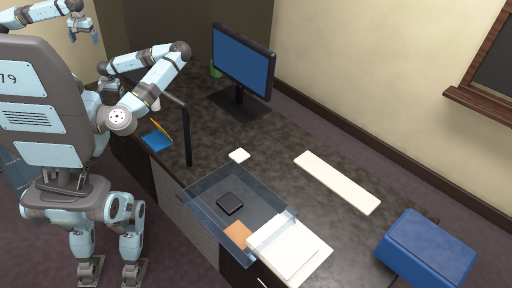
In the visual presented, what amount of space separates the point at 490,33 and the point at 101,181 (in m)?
2.610

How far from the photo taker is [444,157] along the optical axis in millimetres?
3022

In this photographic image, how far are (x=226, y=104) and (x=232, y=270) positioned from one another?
116.7cm

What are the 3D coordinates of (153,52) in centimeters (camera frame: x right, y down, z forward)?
(-48.1, -42.9, 159.7)

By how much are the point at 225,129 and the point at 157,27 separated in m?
1.026

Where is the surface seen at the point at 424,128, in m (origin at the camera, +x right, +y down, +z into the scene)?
(1.505, -0.138, 3.039)

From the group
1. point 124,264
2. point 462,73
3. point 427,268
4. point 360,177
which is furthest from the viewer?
point 462,73

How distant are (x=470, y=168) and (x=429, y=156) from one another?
0.339 meters

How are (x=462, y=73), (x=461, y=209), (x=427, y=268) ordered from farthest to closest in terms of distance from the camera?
(x=461, y=209)
(x=462, y=73)
(x=427, y=268)

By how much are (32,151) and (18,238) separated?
1.472 m

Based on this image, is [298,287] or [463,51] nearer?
[298,287]

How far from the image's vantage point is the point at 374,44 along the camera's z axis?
3.032m

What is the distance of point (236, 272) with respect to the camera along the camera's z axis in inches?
81.62

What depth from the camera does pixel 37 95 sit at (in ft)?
3.941

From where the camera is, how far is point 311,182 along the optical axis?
6.752 ft

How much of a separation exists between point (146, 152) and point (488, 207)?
282.2cm

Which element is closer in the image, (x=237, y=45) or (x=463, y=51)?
(x=237, y=45)

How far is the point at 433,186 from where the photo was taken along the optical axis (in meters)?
3.185

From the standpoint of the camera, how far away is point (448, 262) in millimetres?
1513

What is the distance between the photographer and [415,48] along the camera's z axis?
109.76 inches

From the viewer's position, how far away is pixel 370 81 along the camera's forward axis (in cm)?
322.6

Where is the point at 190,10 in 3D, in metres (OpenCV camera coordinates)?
(-0.536, -1.093, 2.784)

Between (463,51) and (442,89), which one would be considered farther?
(442,89)
